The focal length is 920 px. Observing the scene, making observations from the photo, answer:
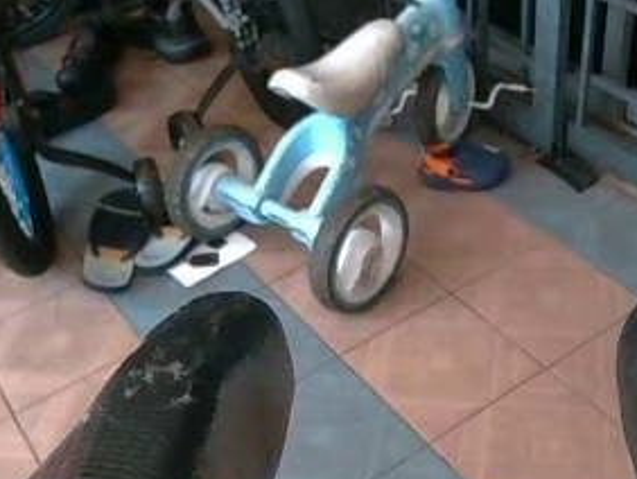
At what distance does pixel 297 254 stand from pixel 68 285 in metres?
0.321

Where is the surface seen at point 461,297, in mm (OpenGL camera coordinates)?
(191, -77, -1201)

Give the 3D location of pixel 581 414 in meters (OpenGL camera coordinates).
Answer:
(0.307, -0.204, -1.037)

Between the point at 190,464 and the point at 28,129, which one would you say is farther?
the point at 28,129

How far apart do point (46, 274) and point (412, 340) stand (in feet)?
1.764

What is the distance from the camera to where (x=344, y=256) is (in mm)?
1153

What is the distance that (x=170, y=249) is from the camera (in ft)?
4.283

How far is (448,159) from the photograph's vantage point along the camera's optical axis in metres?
1.373

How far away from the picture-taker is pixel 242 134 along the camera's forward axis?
129.9 centimetres

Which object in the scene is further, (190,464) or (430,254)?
(430,254)

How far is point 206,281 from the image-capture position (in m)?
1.291

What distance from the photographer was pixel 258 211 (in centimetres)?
127.1

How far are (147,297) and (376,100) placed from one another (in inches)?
16.20

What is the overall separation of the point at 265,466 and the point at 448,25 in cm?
126.3

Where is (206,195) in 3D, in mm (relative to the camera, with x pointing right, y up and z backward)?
(-152, 60, -1290)

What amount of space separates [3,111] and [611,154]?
0.846m

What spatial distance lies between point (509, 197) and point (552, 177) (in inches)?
3.12

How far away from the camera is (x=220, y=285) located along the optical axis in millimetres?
1280

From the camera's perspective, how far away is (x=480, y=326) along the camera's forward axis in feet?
3.799

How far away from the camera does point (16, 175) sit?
1284 mm
